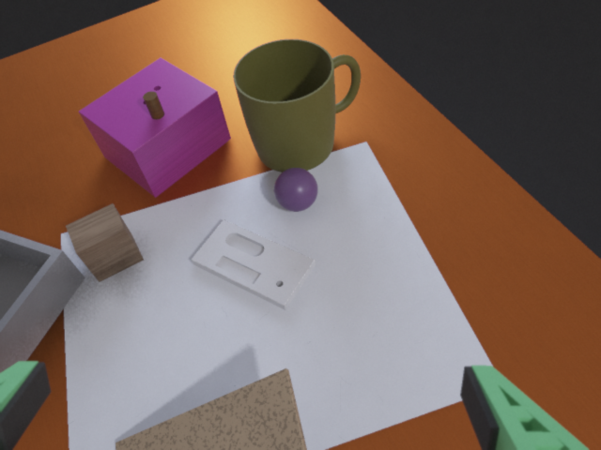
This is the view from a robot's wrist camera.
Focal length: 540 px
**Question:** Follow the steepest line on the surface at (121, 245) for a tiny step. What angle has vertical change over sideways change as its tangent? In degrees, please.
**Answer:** approximately 90°

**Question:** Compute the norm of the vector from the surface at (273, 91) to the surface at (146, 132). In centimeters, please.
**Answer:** approximately 14.4 centimeters

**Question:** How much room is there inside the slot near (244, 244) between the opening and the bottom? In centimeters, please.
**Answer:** approximately 0.5 centimeters

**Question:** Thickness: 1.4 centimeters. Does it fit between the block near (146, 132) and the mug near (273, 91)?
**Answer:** yes

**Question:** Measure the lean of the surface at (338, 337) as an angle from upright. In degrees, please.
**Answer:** approximately 90°

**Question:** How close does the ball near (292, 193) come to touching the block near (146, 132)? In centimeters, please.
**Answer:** approximately 10.4 centimeters

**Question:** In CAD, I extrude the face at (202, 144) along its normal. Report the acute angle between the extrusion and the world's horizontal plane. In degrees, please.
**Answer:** approximately 0°

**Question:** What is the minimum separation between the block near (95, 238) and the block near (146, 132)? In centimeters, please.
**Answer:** approximately 5.0 centimeters

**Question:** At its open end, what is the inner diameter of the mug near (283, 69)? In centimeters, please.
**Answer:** approximately 9.2 centimeters

